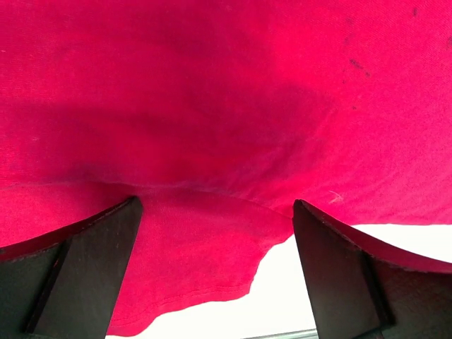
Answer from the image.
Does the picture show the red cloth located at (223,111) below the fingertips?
no

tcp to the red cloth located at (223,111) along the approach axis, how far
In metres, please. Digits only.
0.022

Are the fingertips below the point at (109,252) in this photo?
no

